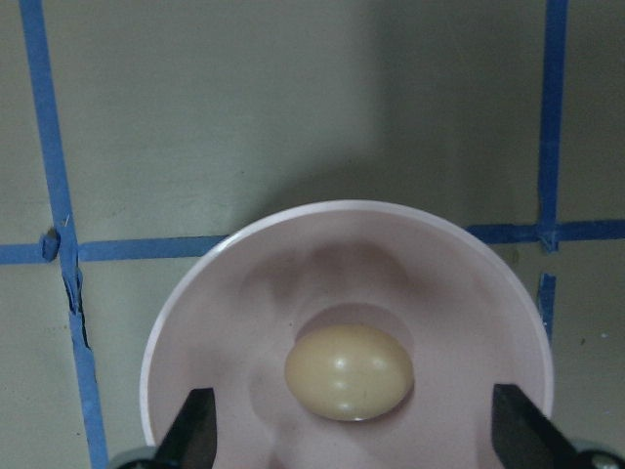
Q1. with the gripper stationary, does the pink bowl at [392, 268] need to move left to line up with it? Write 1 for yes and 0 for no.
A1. 1

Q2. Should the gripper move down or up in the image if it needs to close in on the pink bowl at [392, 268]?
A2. up

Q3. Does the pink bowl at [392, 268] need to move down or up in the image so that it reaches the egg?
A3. down

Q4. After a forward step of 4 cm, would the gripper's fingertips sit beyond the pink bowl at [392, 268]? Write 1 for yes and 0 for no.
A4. 0

